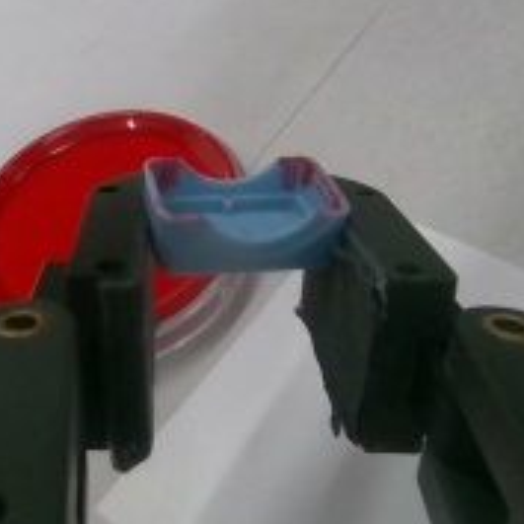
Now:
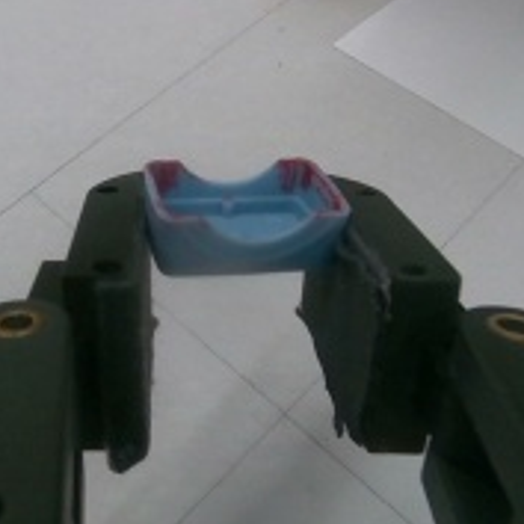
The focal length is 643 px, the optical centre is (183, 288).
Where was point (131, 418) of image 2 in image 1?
on the gripper
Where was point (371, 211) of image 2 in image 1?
on the gripper
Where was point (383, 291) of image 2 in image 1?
on the gripper
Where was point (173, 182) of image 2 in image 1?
on the gripper
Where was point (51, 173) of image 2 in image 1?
out of view
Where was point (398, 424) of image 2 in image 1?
on the gripper
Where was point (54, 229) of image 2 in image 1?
out of view
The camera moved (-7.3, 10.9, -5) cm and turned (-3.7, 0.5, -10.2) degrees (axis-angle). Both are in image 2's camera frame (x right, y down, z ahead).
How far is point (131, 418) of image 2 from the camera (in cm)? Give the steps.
Match in image 1: it moves with the camera, so can't triangulate
Depth ≈ 8.8 cm
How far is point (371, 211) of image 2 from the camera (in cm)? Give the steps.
Match in image 1: it moves with the camera, so can't triangulate
Depth ≈ 10.2 cm
